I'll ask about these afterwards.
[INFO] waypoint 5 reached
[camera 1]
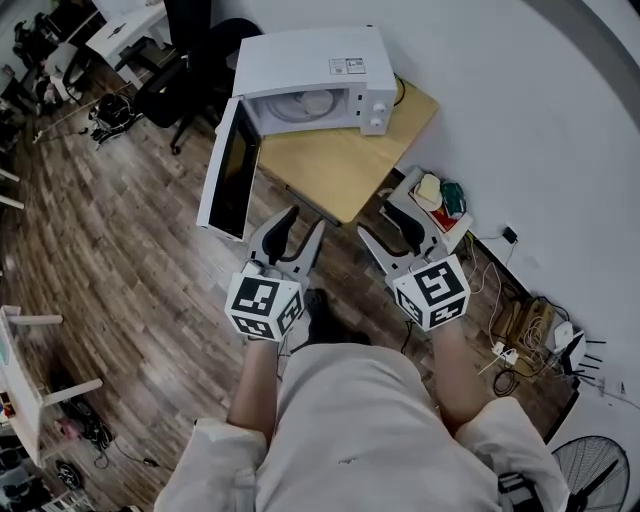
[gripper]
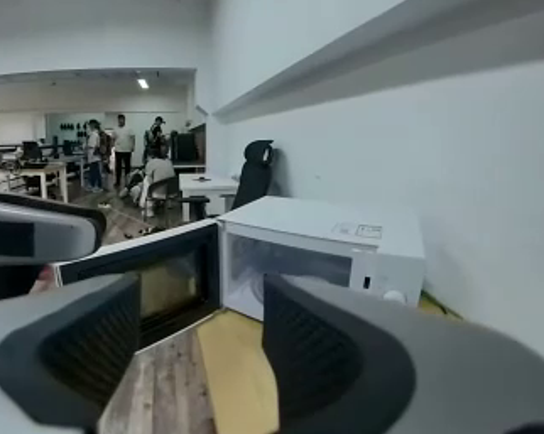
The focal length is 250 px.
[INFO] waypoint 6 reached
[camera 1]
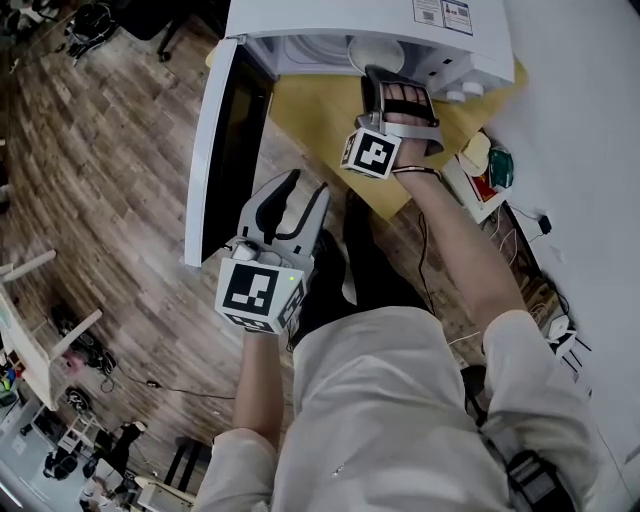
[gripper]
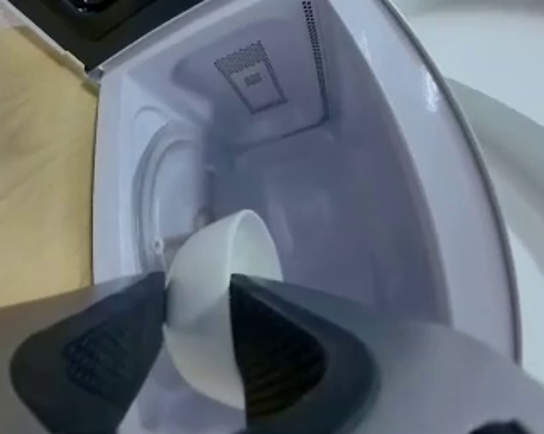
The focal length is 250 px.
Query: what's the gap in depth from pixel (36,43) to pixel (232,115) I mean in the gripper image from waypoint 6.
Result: 0.8 feet
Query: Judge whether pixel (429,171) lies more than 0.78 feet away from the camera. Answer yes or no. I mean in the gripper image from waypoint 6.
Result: no
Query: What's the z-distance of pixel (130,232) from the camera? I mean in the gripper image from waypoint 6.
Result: 0.5 feet
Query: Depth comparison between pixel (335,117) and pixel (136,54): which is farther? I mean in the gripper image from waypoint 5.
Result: pixel (136,54)
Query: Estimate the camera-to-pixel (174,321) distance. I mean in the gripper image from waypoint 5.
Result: 1.8 feet
